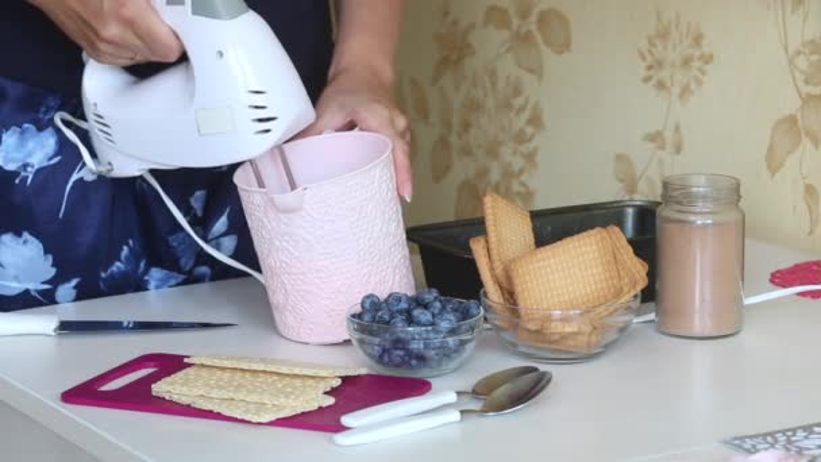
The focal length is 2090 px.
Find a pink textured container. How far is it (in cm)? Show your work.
Pixel: (326, 228)
Endpoints: (326, 134), (326, 342)
Size in pixels = 342 - 134 = 208 px
Actual size ≈ 17.6 cm
Depth = focal length · actual size / size in pixels = 2090 · 17.6 / 208 = 176.8 cm
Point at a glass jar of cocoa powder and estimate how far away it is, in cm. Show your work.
Pixel: (700, 257)
Endpoints: (698, 337), (701, 174)
Size in pixels = √((701 - 698)² + (337 - 174)²) = 163 px
Actual size ≈ 13.5 cm
Depth = focal length · actual size / size in pixels = 2090 · 13.5 / 163 = 173.1 cm
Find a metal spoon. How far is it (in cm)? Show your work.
Pixel: (444, 416)
Endpoints: (336, 443), (550, 381)
Size in pixels = √((550 - 336)² + (443 - 381)²) = 223 px
Actual size ≈ 16.8 cm
Depth = focal length · actual size / size in pixels = 2090 · 16.8 / 223 = 157.5 cm
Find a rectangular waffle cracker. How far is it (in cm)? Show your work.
Pixel: (249, 385)
Endpoints: (151, 385), (340, 382)
Size in pixels = √((340 - 151)² + (385 - 382)²) = 189 px
Actual size ≈ 14.8 cm
Depth = focal length · actual size / size in pixels = 2090 · 14.8 / 189 = 163.7 cm
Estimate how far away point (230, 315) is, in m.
1.914
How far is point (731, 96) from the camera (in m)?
2.131
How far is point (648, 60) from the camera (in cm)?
224.5
